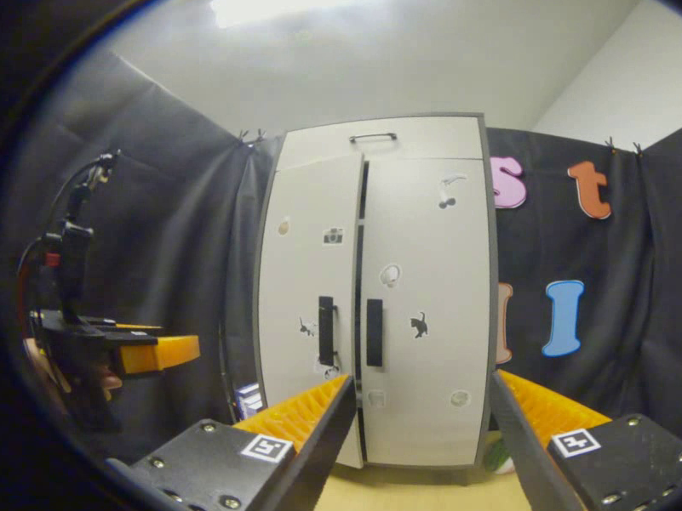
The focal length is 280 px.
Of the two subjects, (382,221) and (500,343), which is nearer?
(382,221)

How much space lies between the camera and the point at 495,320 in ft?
1.473

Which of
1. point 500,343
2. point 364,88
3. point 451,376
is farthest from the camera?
point 364,88

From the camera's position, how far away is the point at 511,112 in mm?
1926

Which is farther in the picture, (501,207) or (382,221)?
(501,207)

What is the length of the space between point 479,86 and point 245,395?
2.747 meters

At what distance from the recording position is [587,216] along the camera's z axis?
69.1 cm

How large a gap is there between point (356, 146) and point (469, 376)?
25.32 inches

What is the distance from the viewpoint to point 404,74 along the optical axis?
1.791 metres

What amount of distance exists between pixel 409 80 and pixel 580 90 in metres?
1.430

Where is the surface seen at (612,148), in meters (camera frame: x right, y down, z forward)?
(1.169, -0.604, 0.682)

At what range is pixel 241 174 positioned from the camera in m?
1.135

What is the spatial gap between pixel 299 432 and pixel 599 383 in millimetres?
1189

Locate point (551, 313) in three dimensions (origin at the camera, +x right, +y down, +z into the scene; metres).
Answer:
(0.708, 0.231, 0.712)

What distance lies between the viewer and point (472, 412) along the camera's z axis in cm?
42.0

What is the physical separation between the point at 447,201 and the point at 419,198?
60mm

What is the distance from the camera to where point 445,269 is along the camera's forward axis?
497mm

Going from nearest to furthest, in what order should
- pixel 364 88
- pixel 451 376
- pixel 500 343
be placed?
pixel 451 376, pixel 500 343, pixel 364 88

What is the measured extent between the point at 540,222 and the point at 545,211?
56mm

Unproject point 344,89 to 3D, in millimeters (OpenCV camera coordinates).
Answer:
(-92, -1695, 2077)

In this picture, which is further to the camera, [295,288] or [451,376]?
[295,288]

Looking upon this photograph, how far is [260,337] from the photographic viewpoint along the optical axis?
1.919ft

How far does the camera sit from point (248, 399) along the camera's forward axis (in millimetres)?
635
